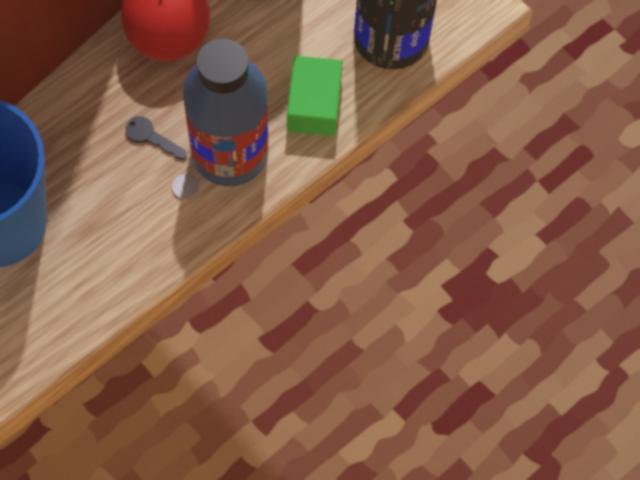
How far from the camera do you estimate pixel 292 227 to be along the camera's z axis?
1809mm

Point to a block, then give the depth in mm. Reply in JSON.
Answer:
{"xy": [314, 95], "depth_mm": 893}

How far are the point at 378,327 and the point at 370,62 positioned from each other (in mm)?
865

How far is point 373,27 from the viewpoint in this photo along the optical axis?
34.82 inches

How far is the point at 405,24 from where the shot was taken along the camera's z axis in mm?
872

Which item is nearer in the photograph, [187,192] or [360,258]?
[187,192]

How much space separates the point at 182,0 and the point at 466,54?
0.201 meters

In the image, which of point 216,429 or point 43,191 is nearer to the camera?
point 43,191

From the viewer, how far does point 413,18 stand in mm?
868

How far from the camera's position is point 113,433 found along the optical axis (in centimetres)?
169.2

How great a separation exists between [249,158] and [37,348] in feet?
0.589

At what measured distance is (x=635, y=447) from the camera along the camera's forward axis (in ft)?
5.583

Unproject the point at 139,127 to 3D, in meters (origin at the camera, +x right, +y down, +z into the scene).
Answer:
(-0.121, -0.075, 0.904)

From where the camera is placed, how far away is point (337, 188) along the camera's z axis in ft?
6.015

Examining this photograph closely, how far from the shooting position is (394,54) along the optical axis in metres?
0.906

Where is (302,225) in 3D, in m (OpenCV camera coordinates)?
(-0.024, -0.020, 1.810)

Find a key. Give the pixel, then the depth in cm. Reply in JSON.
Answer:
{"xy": [149, 135], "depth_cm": 90.1}

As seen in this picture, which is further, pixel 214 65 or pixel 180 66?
pixel 180 66

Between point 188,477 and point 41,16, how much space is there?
3.017 ft
